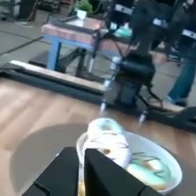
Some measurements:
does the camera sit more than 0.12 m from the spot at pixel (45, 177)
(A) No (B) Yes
A
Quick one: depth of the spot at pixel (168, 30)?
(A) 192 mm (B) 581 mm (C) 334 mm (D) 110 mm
B
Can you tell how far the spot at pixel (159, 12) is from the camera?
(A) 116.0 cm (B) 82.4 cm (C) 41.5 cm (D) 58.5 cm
D
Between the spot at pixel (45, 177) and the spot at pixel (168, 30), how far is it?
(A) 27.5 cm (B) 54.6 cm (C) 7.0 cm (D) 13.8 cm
B
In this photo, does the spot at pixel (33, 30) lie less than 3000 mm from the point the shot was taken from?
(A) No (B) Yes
A
